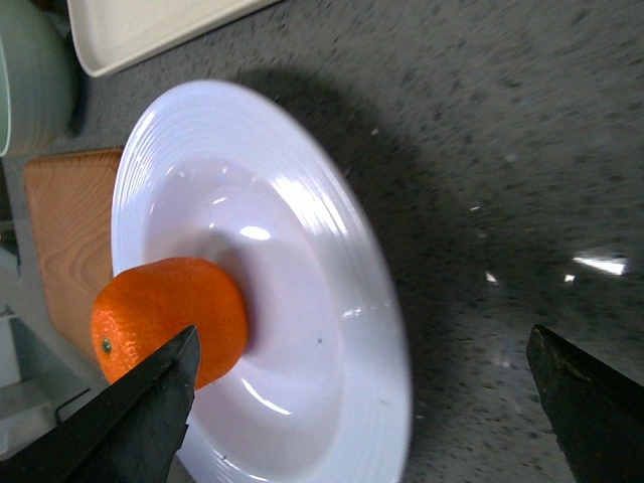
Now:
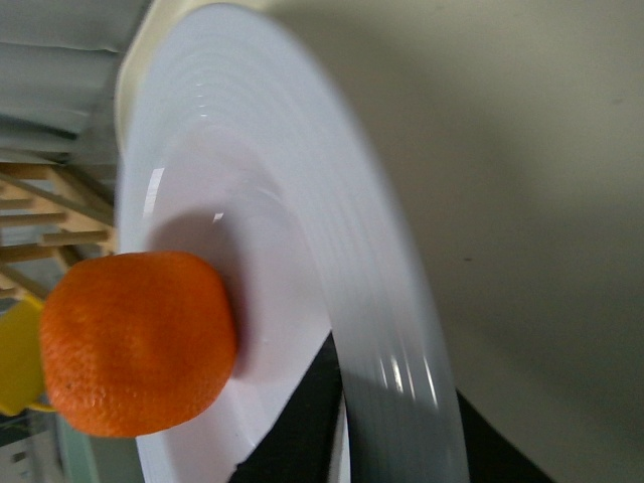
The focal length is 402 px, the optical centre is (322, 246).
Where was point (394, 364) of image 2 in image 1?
moved
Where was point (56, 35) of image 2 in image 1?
out of view
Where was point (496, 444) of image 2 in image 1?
on the gripper
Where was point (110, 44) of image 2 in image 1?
out of view
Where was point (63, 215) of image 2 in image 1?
out of view
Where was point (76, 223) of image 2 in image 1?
out of view
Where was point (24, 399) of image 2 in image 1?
out of view
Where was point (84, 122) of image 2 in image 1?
out of view
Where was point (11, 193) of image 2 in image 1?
out of view
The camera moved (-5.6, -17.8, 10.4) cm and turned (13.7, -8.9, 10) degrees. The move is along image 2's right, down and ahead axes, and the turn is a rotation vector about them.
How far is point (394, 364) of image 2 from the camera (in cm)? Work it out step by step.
In image 1: it moved, so can't triangulate
Depth by eye ≈ 6.7 cm
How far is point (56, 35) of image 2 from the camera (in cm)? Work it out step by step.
In image 1: out of view, so can't triangulate
Depth by eye ≈ 24.7 cm
